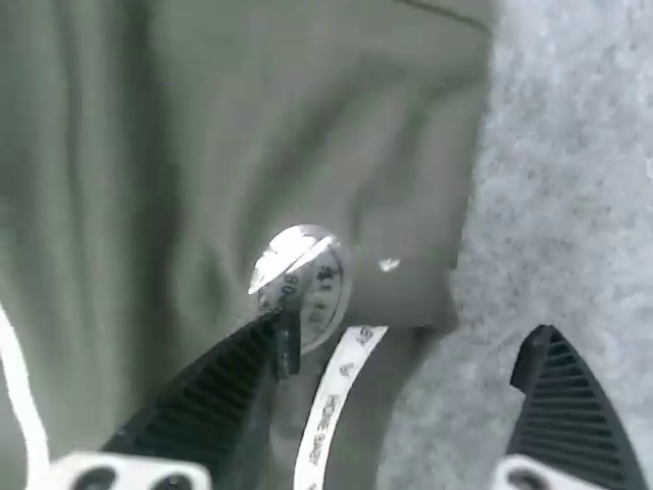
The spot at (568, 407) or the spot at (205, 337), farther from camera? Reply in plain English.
The spot at (205, 337) is deeper.
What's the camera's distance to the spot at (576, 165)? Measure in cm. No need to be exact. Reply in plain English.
13 centimetres, roughly.
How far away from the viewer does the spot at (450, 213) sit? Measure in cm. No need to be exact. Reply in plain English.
Looks like 13 centimetres.
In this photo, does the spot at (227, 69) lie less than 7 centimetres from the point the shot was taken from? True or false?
False
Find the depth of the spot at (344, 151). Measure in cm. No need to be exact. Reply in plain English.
That's 12 centimetres.
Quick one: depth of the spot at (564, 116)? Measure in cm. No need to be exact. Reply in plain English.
13 centimetres.
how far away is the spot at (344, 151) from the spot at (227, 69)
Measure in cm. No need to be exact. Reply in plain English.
approx 3 centimetres
